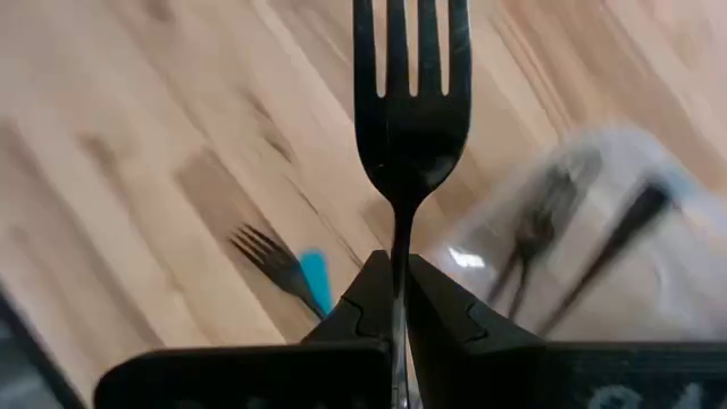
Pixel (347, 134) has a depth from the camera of 0.249 meters.
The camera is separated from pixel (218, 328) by 0.277 meters.
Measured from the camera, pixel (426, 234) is 0.246 meters away.
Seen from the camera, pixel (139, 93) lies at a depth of 0.271 meters.
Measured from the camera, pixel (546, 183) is 0.231 meters away.
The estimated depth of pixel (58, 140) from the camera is 0.285 meters.
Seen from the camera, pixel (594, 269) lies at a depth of 0.232 meters.
